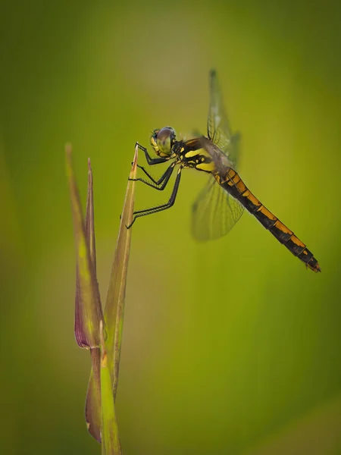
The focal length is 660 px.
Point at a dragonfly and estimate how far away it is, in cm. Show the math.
Pixel: (219, 183)
Endpoints: (166, 127), (316, 271)
Size in the image = √((316 − 166)² + (271 − 127)²) = 208 px
Physical size ≈ 3.0 cm
Depth = focal length × physical size ÷ size in the image = 660 × 3.0 ÷ 208 = 9.5 cm
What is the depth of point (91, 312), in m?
0.06
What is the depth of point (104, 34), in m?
0.10
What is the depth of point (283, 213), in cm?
10.3
